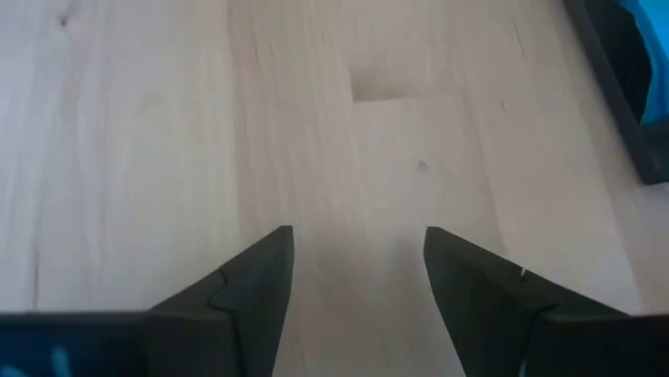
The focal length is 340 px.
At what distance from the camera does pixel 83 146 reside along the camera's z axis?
0.121m

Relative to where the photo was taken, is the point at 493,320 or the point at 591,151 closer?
the point at 493,320

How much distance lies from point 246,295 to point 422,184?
85mm

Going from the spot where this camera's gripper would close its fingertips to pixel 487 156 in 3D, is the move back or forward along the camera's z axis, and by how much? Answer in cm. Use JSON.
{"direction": "forward", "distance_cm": 2.4}

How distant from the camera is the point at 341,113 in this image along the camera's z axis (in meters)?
0.134

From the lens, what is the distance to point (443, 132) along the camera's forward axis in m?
0.134

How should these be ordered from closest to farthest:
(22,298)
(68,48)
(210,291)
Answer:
(210,291) < (22,298) < (68,48)

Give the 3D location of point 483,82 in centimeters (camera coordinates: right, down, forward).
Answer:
(6.3, -4.5, 14.2)

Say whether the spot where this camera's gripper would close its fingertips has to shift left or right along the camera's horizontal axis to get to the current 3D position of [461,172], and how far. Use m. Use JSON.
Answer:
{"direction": "right", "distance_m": 0.039}

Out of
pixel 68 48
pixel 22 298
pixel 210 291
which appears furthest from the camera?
pixel 68 48

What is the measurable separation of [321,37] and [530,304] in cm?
12.4

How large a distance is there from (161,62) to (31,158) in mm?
57

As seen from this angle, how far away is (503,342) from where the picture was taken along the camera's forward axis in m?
0.069

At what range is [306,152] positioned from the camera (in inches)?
5.05

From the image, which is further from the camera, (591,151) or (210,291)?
(591,151)

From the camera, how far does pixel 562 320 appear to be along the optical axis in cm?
5.6

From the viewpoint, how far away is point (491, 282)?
7.2 cm

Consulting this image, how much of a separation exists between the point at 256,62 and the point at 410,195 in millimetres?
81

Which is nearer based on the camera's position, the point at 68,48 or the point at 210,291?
the point at 210,291

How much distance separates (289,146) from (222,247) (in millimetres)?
44

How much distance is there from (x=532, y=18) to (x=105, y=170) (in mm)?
187

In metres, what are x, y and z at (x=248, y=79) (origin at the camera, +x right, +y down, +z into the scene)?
(-0.034, -0.044, 0.135)

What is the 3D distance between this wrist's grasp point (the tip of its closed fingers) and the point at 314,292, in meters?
0.024

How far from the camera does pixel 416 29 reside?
146 mm

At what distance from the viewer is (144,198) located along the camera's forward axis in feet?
0.389

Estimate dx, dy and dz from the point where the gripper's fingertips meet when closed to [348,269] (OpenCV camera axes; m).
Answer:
(-0.005, 0.009, 0.009)

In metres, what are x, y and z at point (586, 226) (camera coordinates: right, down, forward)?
(0.096, 0.014, 0.128)
